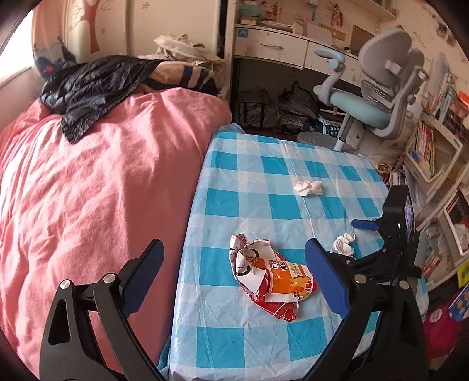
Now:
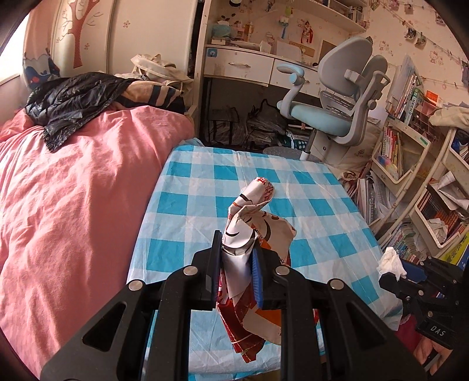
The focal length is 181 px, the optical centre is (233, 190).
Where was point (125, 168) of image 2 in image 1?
[164, 161]
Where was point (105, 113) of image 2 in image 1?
[132, 97]
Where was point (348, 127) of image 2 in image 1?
[387, 120]
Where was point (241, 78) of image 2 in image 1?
[275, 60]
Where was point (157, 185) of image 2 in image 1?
[201, 180]
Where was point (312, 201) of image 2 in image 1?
[360, 200]
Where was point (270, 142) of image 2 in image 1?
[302, 126]
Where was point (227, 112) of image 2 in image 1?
[257, 93]
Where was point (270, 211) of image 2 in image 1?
[324, 211]
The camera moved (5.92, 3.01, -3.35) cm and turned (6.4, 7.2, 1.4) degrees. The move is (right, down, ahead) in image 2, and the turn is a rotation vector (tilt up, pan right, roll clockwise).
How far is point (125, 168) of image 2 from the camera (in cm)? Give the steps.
In image 1: (164, 161)
Lens distortion: too large to triangulate
Depth by eye: about 32.4 cm
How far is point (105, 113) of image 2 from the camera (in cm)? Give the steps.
In image 1: (132, 97)
Lens distortion: too large to triangulate
Depth by eye: about 41.9 cm
